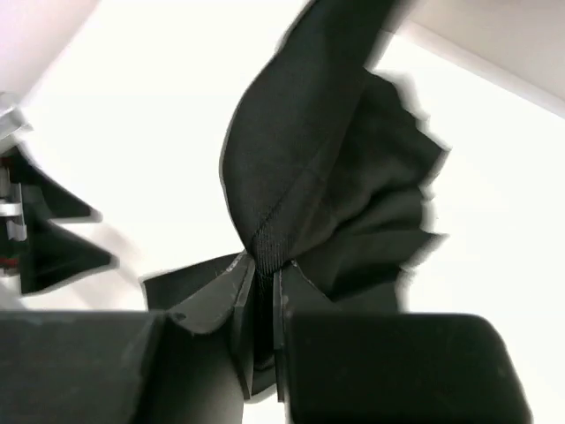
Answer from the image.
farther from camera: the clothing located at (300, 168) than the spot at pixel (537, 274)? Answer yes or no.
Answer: No.
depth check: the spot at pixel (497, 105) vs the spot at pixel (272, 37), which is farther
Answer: The spot at pixel (272, 37).
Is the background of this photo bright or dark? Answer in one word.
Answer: Bright
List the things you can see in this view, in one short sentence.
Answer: There is a bunched black cloth, a pair of dark gripper fingers, a white surface, and a blurry black and silver object on the left.
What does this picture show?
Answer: A dark gripper is pinching a piece of black fabric and holding it up in front of a bright white surface.
